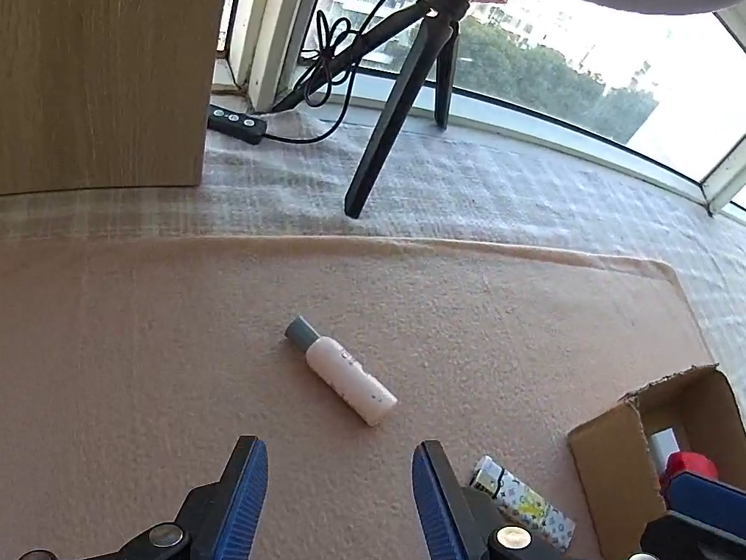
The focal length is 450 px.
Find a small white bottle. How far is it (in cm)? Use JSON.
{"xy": [342, 371], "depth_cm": 23.9}
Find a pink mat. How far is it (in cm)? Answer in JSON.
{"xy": [44, 358], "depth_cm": 20.8}
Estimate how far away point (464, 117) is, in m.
0.446
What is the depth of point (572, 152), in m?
0.517
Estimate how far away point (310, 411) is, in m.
0.240
